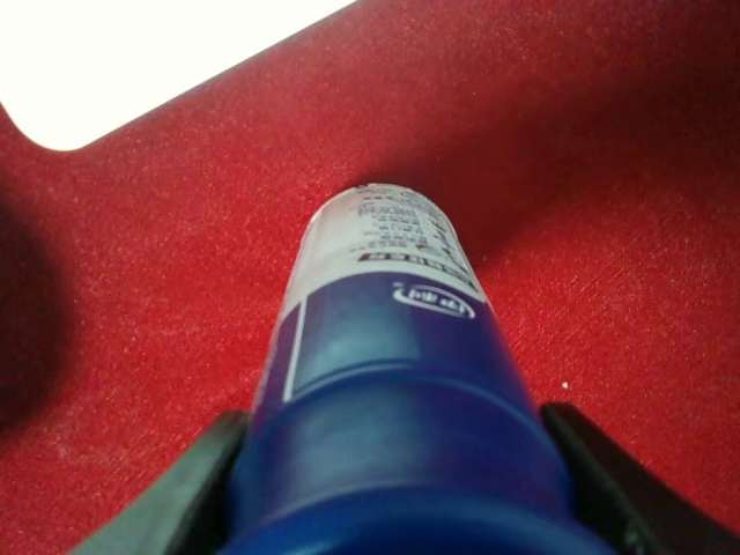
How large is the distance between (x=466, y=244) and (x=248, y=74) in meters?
0.085

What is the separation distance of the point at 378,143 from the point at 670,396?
5.30 inches

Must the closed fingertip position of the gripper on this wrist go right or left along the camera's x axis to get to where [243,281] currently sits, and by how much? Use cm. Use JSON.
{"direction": "left", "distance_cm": 4.7}

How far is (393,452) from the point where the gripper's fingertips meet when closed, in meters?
0.049

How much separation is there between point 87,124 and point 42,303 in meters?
0.069

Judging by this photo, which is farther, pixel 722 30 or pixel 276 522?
pixel 722 30

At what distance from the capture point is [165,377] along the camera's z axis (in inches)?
9.40

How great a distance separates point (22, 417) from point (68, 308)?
4.5cm

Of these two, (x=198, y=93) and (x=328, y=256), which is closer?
(x=328, y=256)

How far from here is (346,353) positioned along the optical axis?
9.6 cm

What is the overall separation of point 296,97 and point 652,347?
5.69 inches

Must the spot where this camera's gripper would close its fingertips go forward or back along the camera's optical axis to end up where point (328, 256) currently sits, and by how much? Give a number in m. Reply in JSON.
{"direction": "forward", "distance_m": 0.019}

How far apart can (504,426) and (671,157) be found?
0.538 ft

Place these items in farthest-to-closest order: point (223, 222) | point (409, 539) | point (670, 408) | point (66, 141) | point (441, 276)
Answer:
point (670, 408) > point (223, 222) > point (66, 141) > point (441, 276) > point (409, 539)

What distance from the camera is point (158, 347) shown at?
9.26 inches

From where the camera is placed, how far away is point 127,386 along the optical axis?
0.239 meters

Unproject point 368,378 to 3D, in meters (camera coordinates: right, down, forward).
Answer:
(-0.001, 0.012, 0.089)

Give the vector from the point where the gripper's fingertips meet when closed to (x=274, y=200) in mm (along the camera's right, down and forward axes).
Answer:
(-35, -56, 97)

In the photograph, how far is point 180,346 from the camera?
235mm

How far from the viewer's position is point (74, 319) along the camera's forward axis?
0.231 meters

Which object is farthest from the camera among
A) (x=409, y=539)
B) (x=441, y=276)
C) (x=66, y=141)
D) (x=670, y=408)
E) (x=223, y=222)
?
(x=670, y=408)

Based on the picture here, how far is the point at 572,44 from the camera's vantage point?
209mm

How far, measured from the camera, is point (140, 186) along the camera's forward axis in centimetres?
21.8

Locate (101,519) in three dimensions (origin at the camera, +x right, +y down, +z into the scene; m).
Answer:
(-0.100, 0.086, 0.256)

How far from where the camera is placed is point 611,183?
222 mm

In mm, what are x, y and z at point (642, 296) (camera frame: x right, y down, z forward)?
(88, 5, 235)

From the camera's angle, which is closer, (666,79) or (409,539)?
(409,539)
